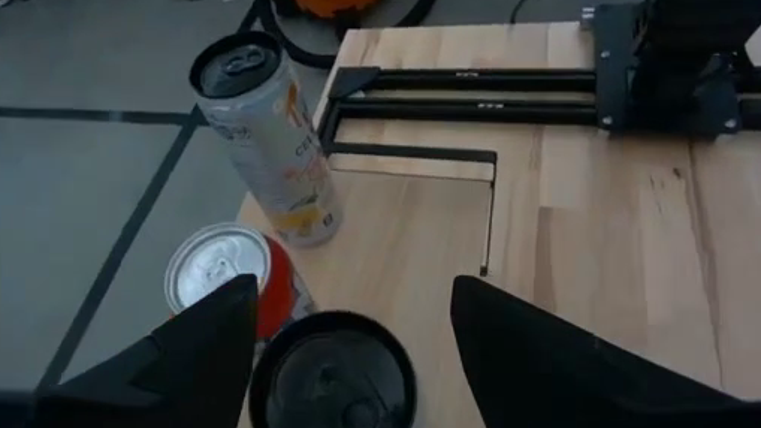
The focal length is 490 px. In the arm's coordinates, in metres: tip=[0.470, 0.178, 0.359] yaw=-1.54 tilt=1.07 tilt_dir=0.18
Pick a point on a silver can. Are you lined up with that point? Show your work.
Silver can: at (254, 108)
Spot straight below the gripper: (395, 384)
Gap right in the image ≈ -0.056 m
Gap up in the image ≈ 0.152 m
Image right, in the arm's axes = (cos(yaw), sin(yaw)) = (cos(-1.54), sin(-1.54)) = (0.031, -1.000)
Image up, in the arm's axes = (-sin(yaw), cos(yaw)) = (1.000, 0.031)
Move = gap right × image right + gap up × image up = -0.056 × (0.031, -1.000) + 0.152 × (1.000, 0.031) = (0.150, 0.061) m
New position = tip + move = (0.470, 0.178) + (0.150, 0.061) = (0.620, 0.239) m
Length of the move = √(0.150² + 0.061²) = 0.162 m
Lined up (within 0.02 m)? 0.162 ≥ 0.02, so no
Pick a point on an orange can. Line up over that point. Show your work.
Orange can: at (228, 250)
Spot straight below the gripper: (395, 384)
Gap right in the image ≈ -0.076 m
Gap up in the image ≈ 0.083 m
Image right, in the arm's axes = (cos(yaw), sin(yaw)) = (cos(-1.54), sin(-1.54)) = (0.031, -1.000)
Image up, in the arm's axes = (-sin(yaw), cos(yaw)) = (1.000, 0.031)
Move = gap right × image right + gap up × image up = -0.076 × (0.031, -1.000) + 0.083 × (1.000, 0.031) = (0.081, 0.079) m
New position = tip + move = (0.470, 0.178) + (0.081, 0.079) = (0.551, 0.257) m
Length of the move = √(0.081² + 0.079²) = 0.113 m
Lined up before the move (within 0.02 m)? 0.113 ≥ 0.02, so no
